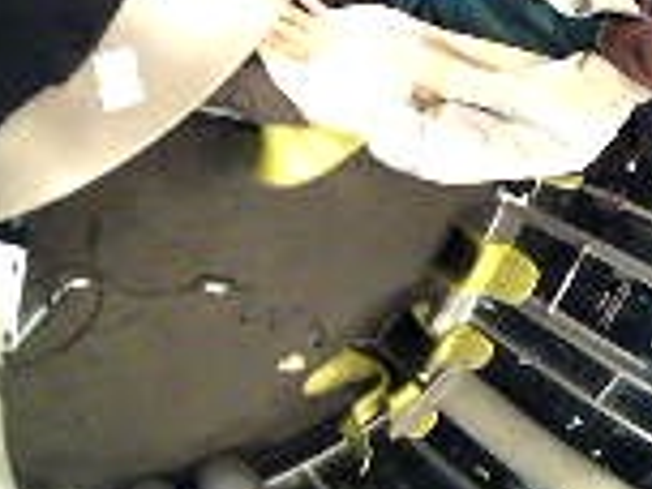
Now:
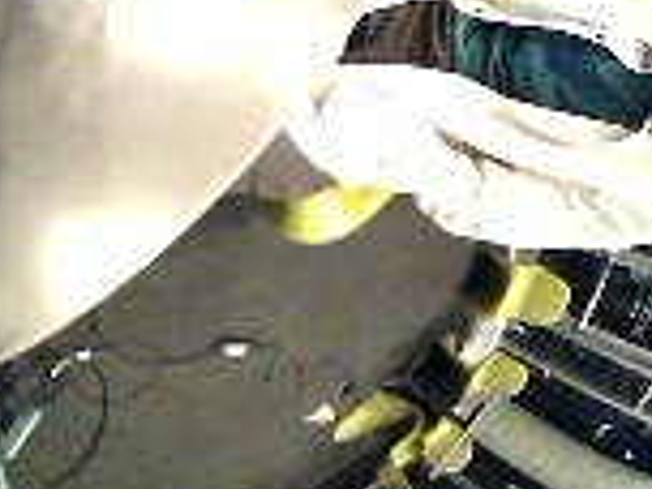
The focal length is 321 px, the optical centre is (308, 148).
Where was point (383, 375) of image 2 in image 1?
[355, 333]
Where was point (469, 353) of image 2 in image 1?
[439, 323]
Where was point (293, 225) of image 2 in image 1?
[271, 168]
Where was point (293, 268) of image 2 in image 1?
[276, 216]
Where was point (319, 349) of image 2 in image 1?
[294, 299]
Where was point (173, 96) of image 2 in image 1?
[169, 59]
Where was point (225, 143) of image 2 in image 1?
[194, 85]
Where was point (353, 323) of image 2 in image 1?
[326, 278]
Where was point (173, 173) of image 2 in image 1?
[167, 98]
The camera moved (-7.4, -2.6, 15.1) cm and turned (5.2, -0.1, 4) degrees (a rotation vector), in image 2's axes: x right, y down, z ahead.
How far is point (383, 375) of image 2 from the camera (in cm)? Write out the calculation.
Same point in image 1: (355, 333)
Lens distortion: too large to triangulate
Depth by eye ~ 194.8 cm
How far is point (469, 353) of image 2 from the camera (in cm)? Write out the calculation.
Same point in image 1: (439, 323)
Lens distortion: too large to triangulate
Depth by eye ~ 269.6 cm
